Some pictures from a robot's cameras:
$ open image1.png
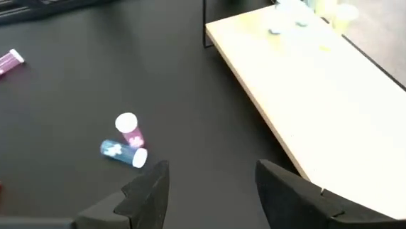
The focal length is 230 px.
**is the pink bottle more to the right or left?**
left

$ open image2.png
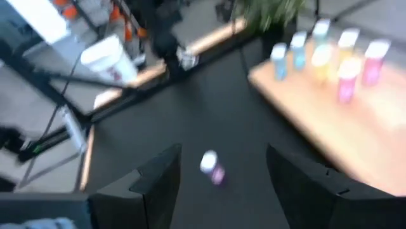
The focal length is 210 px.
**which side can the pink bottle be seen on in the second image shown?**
right

